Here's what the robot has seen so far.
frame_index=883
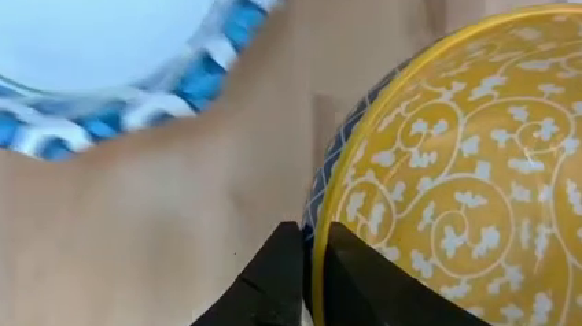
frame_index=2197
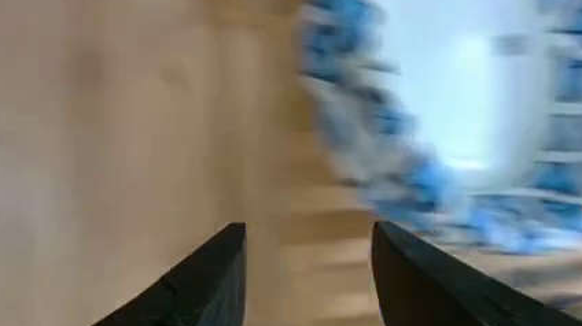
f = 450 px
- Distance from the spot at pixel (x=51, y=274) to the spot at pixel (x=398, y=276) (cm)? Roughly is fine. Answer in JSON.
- {"value_cm": 19}
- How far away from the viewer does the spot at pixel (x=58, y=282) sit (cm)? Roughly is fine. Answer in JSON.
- {"value_cm": 22}
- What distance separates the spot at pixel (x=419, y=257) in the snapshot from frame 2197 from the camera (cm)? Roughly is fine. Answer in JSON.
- {"value_cm": 9}
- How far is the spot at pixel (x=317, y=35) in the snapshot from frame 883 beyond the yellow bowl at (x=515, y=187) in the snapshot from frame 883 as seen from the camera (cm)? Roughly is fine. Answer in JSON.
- {"value_cm": 7}
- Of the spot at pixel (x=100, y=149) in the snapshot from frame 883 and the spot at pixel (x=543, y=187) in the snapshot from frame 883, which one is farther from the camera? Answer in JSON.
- {"value": "spot at pixel (x=100, y=149) in the snapshot from frame 883"}
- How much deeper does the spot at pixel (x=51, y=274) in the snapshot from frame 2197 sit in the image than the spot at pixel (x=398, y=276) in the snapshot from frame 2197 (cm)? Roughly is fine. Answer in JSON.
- {"value_cm": 12}
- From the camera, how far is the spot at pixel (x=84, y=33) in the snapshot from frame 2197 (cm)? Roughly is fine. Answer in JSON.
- {"value_cm": 23}
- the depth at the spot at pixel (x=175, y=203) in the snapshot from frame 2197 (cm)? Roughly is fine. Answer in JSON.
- {"value_cm": 24}
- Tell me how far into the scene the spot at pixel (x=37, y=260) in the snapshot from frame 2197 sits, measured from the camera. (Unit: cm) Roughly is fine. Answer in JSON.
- {"value_cm": 21}
